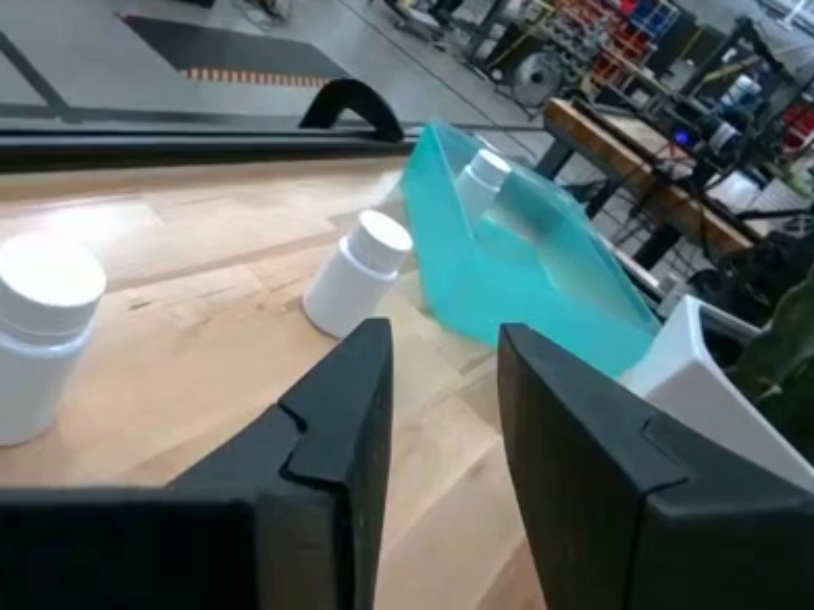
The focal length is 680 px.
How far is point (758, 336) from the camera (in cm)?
33.2
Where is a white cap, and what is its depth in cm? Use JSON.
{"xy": [46, 275], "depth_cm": 22.3}
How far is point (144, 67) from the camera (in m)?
2.763
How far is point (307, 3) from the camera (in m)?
5.190
